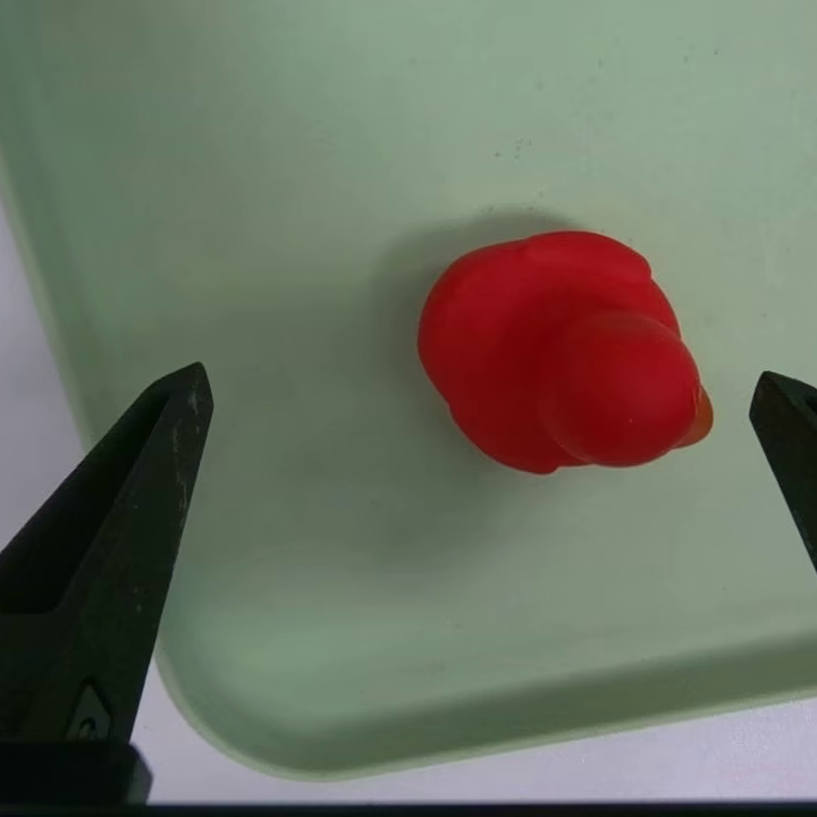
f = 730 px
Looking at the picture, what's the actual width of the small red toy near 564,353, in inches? Somewhere near 1.8 in.
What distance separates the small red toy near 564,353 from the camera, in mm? 119 mm or so.
